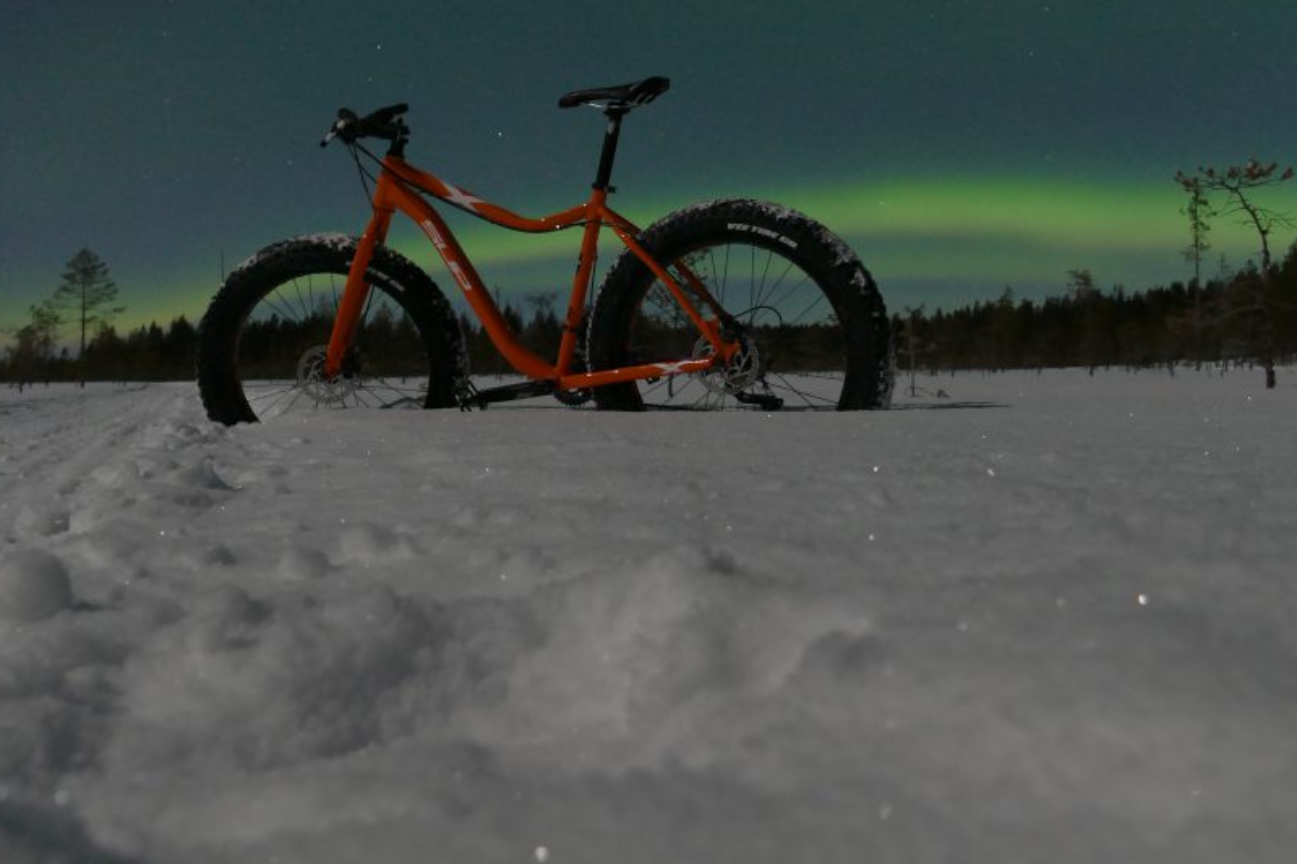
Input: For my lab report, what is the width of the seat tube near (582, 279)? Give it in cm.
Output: About 4 centimetres
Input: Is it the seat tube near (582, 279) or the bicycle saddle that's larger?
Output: The seat tube
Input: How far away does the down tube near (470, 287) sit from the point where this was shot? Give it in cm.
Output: About 290 centimetres
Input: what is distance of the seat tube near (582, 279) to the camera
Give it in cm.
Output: About 269 centimetres
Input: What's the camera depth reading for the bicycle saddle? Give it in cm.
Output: About 266 centimetres
